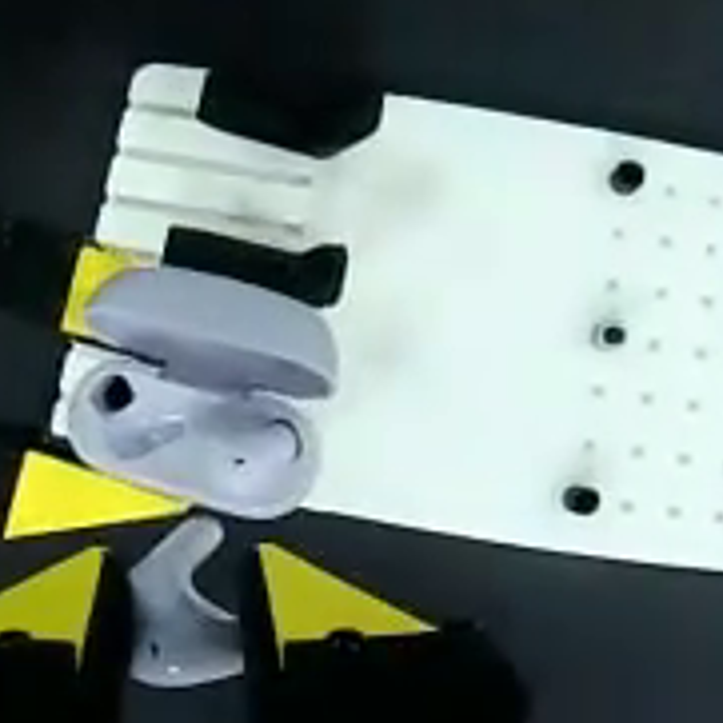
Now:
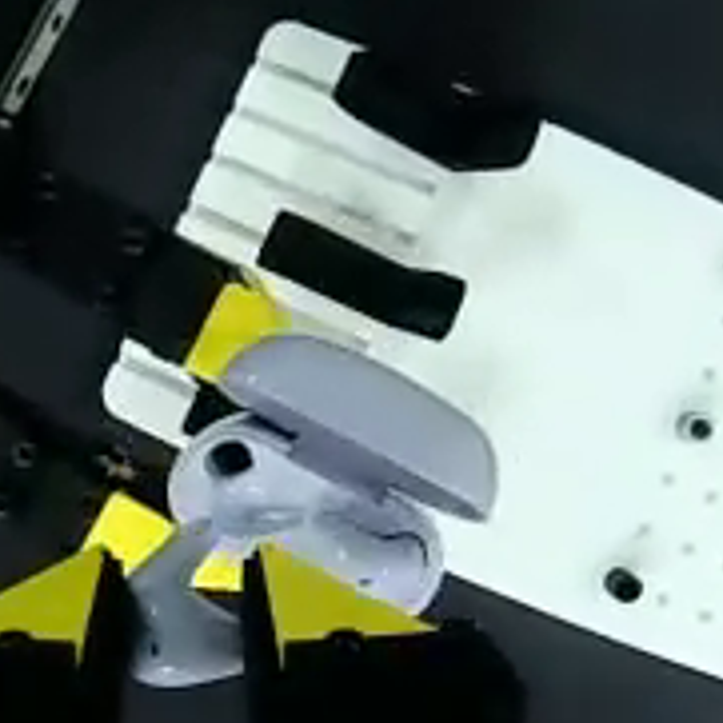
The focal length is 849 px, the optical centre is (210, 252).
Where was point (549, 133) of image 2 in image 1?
[394, 102]
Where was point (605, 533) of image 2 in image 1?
[550, 455]
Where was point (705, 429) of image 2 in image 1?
[620, 335]
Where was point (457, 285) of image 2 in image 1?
[338, 251]
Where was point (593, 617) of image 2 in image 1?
[559, 537]
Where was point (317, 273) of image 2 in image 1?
[206, 263]
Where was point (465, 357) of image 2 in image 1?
[368, 324]
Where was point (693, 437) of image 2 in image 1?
[610, 345]
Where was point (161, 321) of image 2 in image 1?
[37, 292]
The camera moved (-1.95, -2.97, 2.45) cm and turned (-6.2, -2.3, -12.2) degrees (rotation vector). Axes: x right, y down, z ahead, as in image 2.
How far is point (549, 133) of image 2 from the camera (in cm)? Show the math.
In image 1: (394, 102)
Lens distortion: too large to triangulate
Depth by eye ≈ 28.2 cm
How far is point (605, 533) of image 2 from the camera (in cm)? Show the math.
In image 1: (550, 455)
Lens distortion: too large to triangulate
Depth by eye ≈ 25.9 cm
